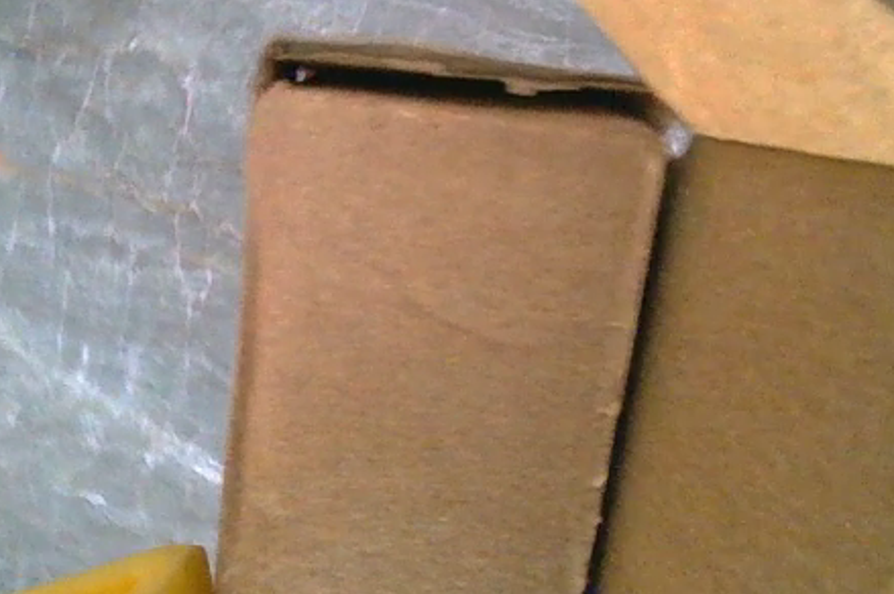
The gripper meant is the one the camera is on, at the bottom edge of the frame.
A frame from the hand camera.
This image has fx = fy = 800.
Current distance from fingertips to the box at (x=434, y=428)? Around 28mm to the box at (x=434, y=428).
